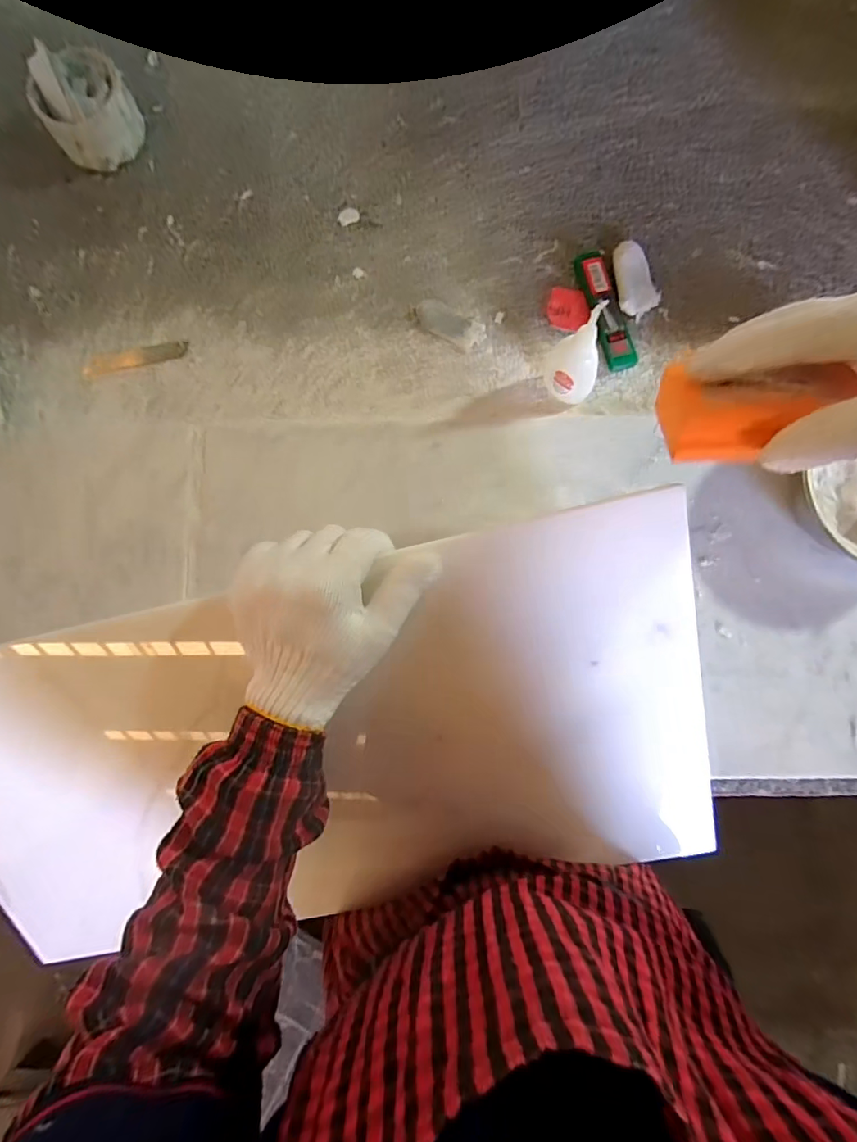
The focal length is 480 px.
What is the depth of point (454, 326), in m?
0.437
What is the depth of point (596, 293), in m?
0.427
